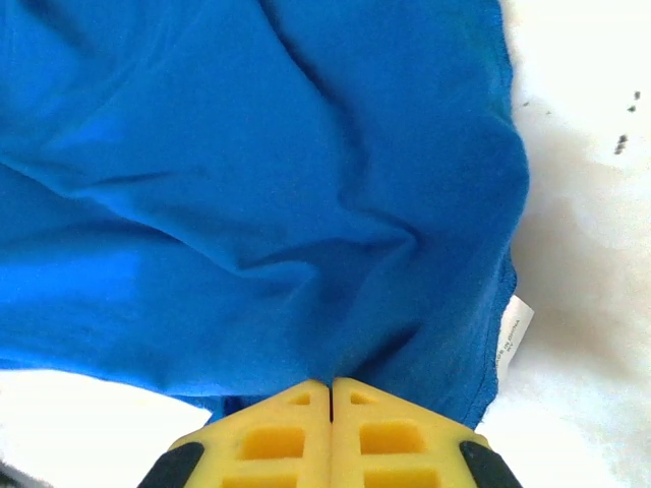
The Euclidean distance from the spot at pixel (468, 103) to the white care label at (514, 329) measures 84 mm.
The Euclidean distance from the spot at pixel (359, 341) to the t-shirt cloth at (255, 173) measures 104 mm.
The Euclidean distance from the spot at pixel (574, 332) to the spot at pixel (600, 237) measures 34 mm.
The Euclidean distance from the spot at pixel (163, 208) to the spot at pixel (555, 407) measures 194 mm.
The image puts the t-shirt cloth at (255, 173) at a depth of 188 mm.
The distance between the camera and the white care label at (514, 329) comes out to 145 mm.
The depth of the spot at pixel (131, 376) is 211 mm.
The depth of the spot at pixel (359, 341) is 117 mm.
